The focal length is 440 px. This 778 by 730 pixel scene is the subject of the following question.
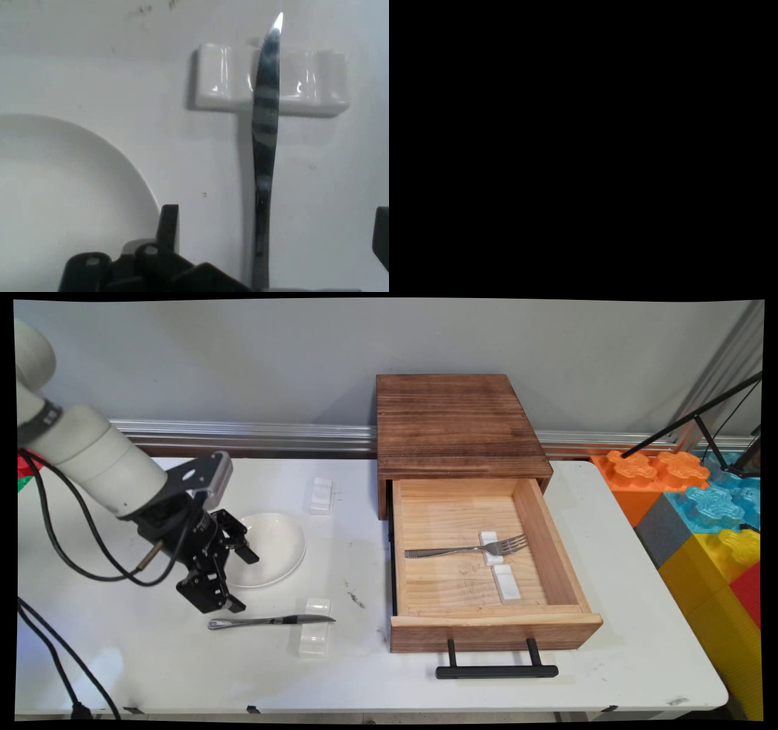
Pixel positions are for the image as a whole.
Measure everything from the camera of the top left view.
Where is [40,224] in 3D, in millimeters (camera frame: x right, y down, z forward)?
(-98, 50, 284)

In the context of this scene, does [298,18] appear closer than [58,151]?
No

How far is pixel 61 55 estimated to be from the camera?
0.308m

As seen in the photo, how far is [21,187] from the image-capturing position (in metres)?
0.287

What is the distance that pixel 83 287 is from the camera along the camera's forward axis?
10.9cm

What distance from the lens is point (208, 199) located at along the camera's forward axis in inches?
11.86

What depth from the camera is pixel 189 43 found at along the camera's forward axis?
12.50 inches

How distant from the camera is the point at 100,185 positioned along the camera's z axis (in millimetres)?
288

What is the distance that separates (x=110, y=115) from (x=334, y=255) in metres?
0.180

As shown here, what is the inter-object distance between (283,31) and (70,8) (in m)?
0.153

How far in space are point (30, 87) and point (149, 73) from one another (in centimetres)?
8.1

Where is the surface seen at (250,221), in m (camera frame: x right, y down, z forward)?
(0.038, 0.052, 0.301)

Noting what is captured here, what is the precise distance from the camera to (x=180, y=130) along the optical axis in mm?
307

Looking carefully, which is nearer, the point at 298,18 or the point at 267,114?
the point at 267,114

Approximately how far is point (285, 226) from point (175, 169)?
0.084 metres

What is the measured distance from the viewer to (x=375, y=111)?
322 millimetres
